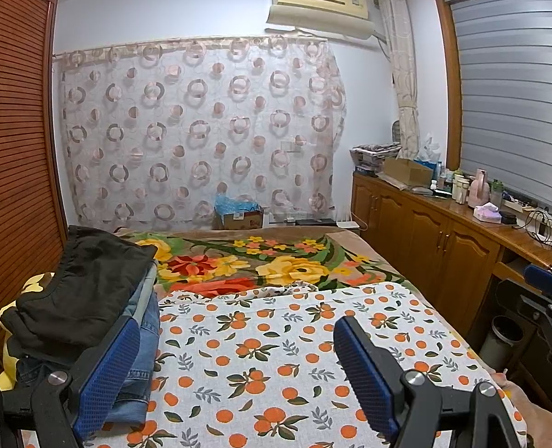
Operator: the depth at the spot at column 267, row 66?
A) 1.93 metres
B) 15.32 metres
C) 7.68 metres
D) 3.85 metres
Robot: A
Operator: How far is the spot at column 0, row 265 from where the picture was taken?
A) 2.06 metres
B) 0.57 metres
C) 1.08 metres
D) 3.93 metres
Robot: B
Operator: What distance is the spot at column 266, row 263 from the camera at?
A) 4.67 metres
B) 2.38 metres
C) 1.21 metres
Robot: C
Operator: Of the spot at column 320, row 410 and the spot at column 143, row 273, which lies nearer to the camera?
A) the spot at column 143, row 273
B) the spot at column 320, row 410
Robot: B
